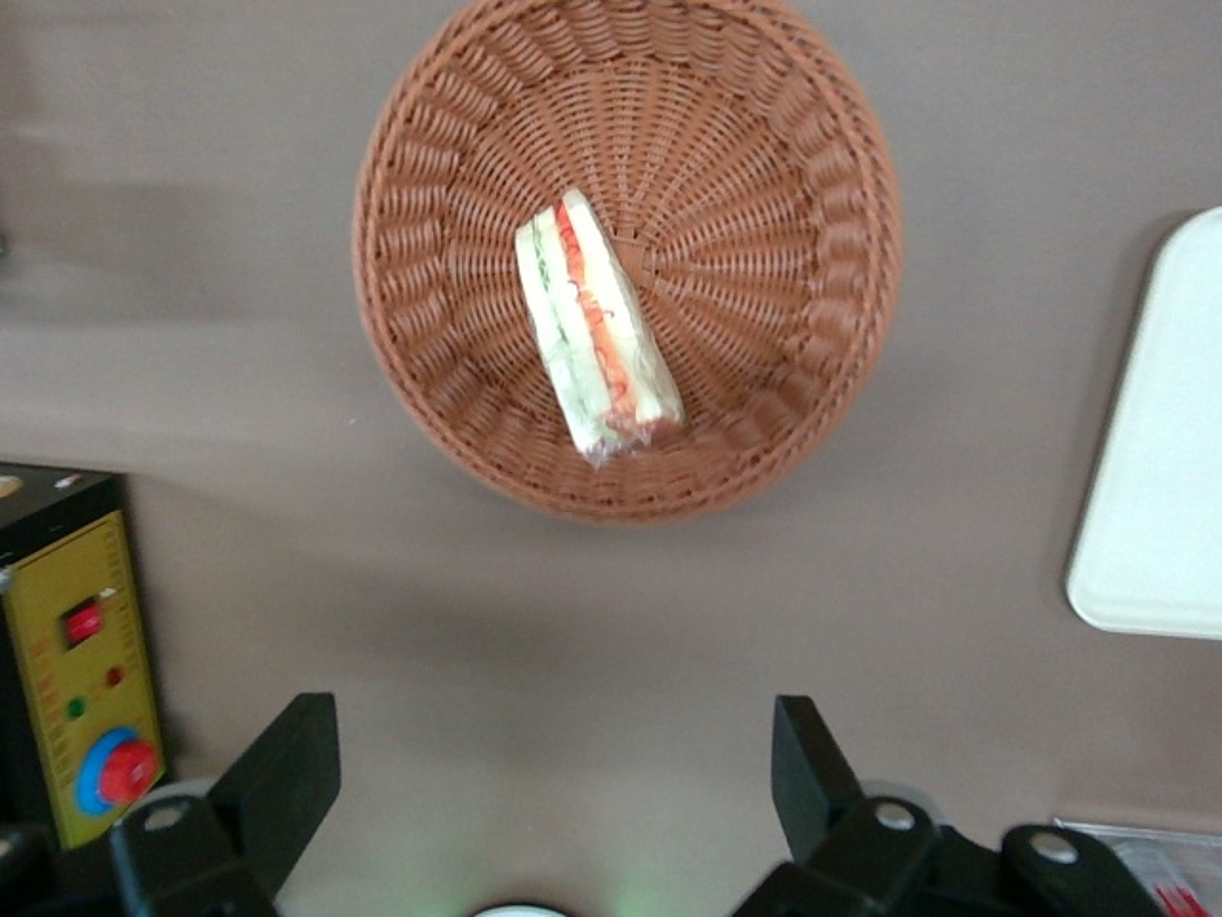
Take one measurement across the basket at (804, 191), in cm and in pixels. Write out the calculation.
Real size ≈ 29.4 cm
Edges: (354, 260), (898, 260)
Size in pixels = 898 - 354 = 544 px
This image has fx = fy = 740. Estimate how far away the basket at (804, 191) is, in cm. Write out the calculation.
Depth = focal length · real size / size in pixels = 740 · 29.4 / 544 = 40.0 cm
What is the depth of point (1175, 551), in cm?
47.5
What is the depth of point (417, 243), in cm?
43.1
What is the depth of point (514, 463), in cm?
45.3
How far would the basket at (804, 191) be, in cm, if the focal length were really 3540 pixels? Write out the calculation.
Depth = focal length · real size / size in pixels = 3540 · 29.4 / 544 = 191.3 cm
